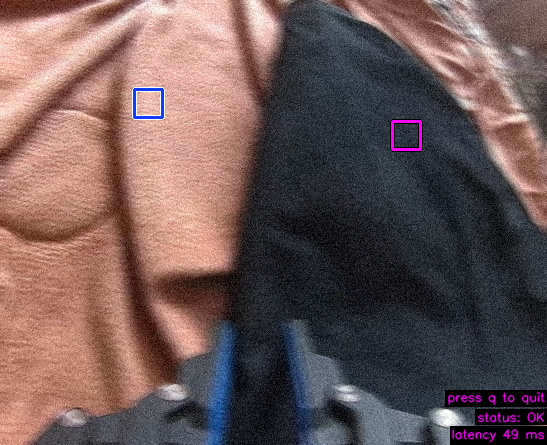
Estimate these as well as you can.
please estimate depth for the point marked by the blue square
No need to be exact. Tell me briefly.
Roughly 12 centimeters.
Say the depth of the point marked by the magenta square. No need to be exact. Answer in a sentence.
It's about 17 centimeters away.
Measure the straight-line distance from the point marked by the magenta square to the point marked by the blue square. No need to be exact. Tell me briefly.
Estimated: 13 centimeters.
